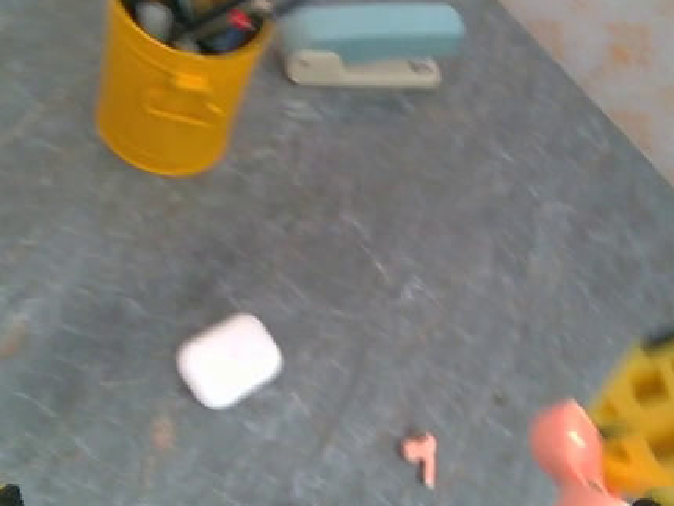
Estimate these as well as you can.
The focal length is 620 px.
Question: What distance separates the yellow pen cup located at column 170, row 82 from the camera in cm?
Answer: Roughly 34.5 cm.

Question: What's the camera depth reading for the spot at column 372, row 253 in cm?
Answer: Roughly 46.1 cm.

Question: Range to the stapler located at column 373, row 43 in cm?
Answer: Roughly 49.8 cm.

